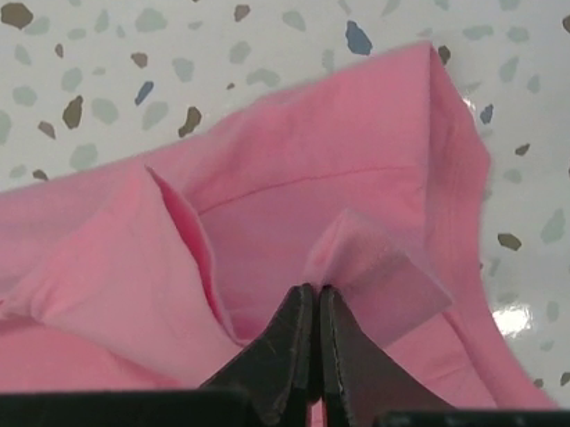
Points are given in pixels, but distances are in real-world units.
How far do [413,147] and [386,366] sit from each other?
21.5 cm

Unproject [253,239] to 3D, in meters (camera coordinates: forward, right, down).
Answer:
(0.308, -0.017, 0.015)

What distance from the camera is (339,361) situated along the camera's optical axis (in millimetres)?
89

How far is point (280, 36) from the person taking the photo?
32.0cm

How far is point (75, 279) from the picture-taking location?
0.281 metres

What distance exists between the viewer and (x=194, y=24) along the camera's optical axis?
328 mm

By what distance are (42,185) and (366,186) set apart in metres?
0.198

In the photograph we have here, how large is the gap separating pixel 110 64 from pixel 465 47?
0.684 ft

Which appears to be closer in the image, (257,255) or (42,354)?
(257,255)

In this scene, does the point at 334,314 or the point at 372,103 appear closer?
the point at 334,314

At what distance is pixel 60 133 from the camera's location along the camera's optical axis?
0.342 metres

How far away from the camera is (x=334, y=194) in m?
0.302

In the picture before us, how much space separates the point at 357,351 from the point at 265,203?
0.718 ft

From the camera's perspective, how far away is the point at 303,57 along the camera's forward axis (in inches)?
12.50

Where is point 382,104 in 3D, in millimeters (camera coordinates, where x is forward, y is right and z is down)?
(293, 52, -58)

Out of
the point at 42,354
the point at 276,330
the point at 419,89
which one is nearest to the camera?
the point at 276,330

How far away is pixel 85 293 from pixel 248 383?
0.221 meters

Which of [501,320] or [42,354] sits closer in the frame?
[501,320]

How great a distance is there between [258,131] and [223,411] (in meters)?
0.274

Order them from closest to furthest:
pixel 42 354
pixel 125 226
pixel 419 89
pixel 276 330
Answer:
pixel 276 330
pixel 125 226
pixel 419 89
pixel 42 354

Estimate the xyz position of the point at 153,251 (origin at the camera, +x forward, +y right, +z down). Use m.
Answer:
(0.257, -0.061, 0.018)

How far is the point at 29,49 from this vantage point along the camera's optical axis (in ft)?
1.132

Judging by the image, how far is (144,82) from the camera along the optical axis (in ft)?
1.093
